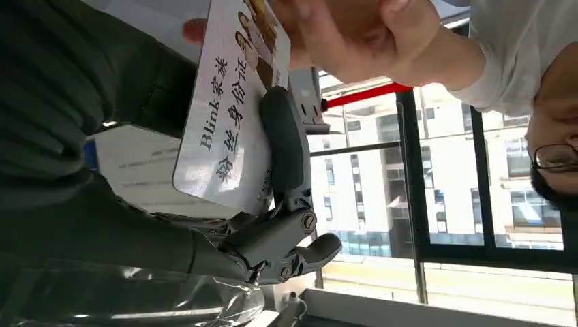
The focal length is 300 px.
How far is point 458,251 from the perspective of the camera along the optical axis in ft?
9.176

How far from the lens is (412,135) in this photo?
3.166 metres

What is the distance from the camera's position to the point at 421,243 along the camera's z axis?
9.901 ft

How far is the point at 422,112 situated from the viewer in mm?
3182

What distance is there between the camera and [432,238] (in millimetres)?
3007

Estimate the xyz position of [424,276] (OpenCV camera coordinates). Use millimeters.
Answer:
(1406, 1150, 3043)

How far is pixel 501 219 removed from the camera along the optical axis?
8.647 ft

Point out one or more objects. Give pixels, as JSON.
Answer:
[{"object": "card", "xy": [228, 109]}]

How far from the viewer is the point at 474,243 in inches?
109.36

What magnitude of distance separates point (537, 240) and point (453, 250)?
65.3cm

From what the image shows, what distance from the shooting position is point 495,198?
2.677 metres

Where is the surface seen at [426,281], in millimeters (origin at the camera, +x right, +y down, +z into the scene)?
(1422, 1208, 3044)
